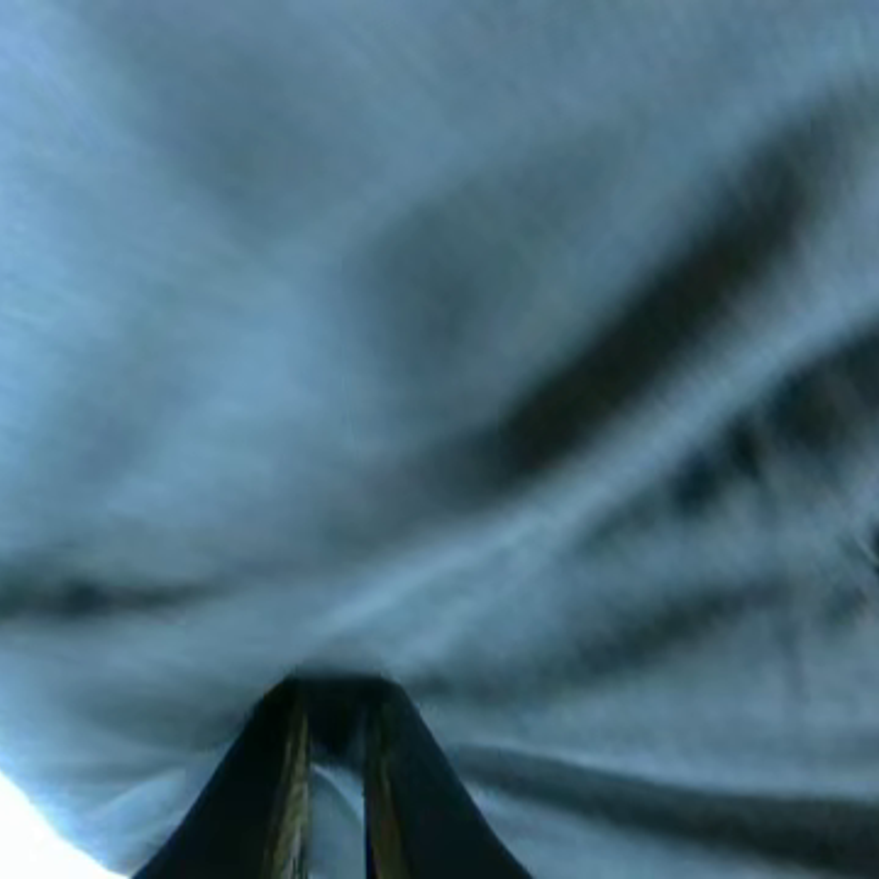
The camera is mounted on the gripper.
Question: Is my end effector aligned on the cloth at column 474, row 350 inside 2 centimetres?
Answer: No

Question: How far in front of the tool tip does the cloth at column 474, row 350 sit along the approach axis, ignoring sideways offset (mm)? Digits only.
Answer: 26

